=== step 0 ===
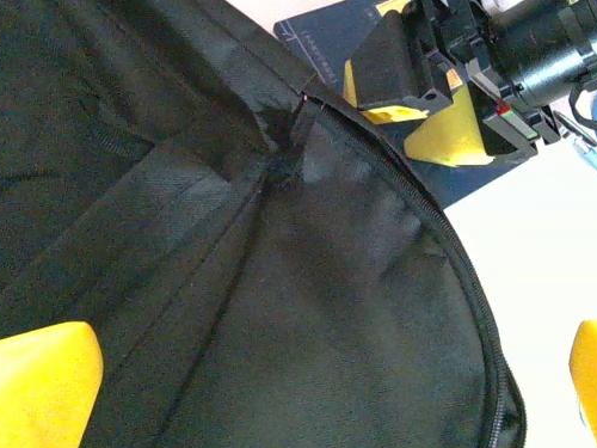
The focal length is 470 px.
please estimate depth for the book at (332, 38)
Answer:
0.371m or so.
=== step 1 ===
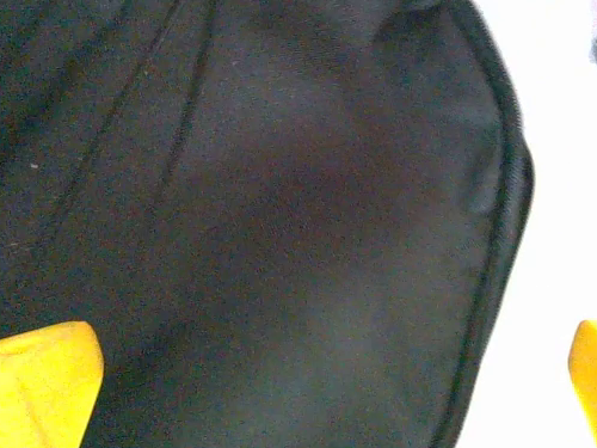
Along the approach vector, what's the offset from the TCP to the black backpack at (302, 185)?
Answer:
0.101m more.
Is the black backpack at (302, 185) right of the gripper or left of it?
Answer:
The black backpack at (302, 185)? left.
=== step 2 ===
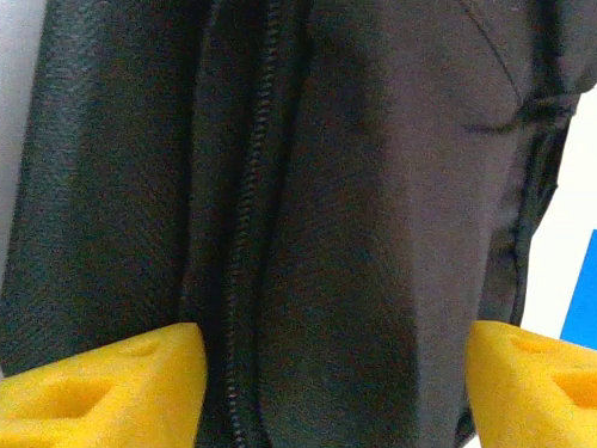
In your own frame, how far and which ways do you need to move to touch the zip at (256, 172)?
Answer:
0.016m left, 0.029m up and 0.018m forward to get there.
